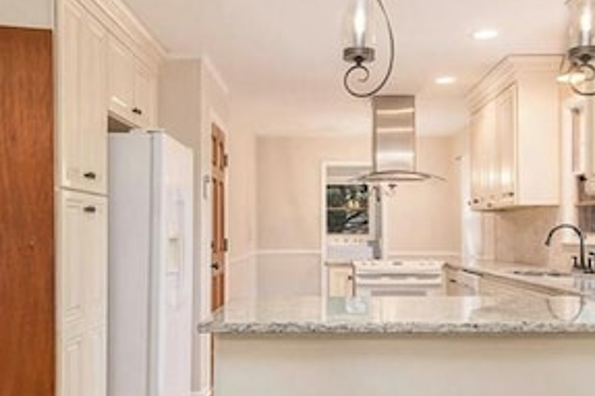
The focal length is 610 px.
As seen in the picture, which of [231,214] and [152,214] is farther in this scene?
[231,214]

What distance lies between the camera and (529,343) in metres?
1.80

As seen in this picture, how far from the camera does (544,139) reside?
14.0 feet

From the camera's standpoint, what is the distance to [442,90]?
5461 millimetres

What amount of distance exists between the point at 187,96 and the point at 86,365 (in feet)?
6.77

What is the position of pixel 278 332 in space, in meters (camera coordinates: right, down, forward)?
(-0.05, 0.39, 1.75)

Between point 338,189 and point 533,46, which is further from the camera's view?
point 338,189

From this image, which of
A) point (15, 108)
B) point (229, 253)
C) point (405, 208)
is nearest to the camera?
point (15, 108)

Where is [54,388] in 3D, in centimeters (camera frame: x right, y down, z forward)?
(-106, 84, 268)

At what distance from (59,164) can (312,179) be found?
5510 mm

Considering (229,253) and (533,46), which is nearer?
(533,46)

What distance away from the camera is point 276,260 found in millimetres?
8195

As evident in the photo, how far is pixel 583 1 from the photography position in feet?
6.72

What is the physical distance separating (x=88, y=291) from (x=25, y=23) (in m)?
1.28

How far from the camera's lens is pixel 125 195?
3.40 m

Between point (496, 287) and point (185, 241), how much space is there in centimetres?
209

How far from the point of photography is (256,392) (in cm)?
181

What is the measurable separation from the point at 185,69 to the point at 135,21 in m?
0.77

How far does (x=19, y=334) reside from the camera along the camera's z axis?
2.59m

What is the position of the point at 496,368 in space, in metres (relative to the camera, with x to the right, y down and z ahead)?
(0.60, 0.51, 1.80)

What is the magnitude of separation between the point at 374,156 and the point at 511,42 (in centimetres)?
199

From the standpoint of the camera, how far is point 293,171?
8.21 metres

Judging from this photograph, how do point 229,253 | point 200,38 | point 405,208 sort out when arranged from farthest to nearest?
point 405,208, point 229,253, point 200,38
